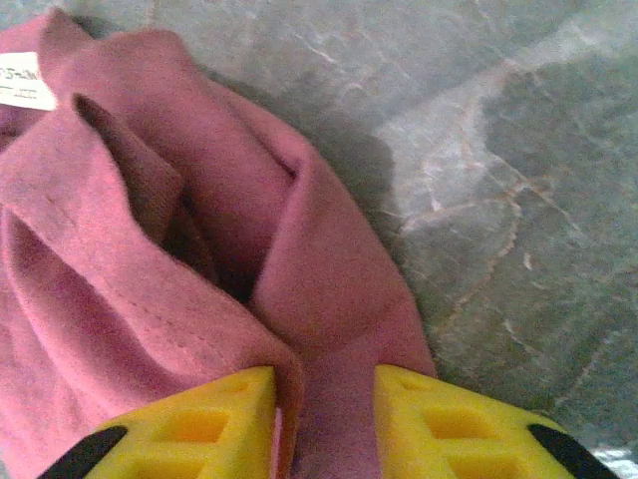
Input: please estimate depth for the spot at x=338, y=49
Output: 3.2 inches.
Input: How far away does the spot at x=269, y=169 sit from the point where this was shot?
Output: 3.3 inches.
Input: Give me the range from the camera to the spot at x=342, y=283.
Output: 3.2 inches.
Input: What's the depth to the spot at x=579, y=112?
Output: 2.5 inches.
